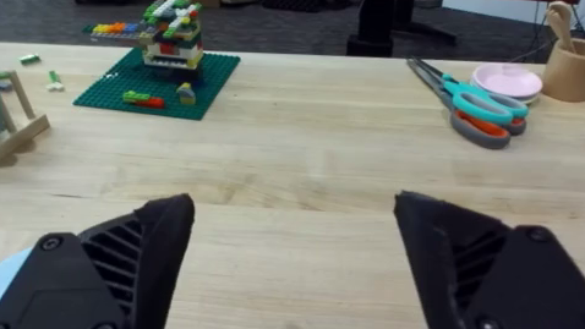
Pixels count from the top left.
Q: Given the point at <37, 132> and the point at <338, 47>, return the one closer to the camera.
A: The point at <37, 132>
Q: Camera distance of the point at <186, 299>?
A: 13.0 inches
Q: please estimate depth for the point at <93, 206>
A: 15.9 inches
Q: Which lies at a shorter distance from the camera: the point at <207, 157> or the point at <174, 73>?
A: The point at <207, 157>
Q: depth from camera for the point at <431, 153>
A: 18.4 inches
